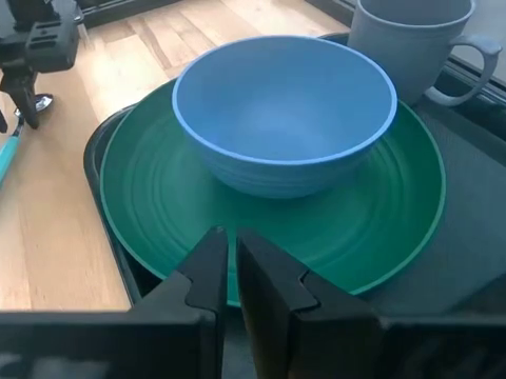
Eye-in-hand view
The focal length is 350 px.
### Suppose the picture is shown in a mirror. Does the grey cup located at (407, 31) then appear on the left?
Yes

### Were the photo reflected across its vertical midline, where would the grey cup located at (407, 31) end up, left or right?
Left

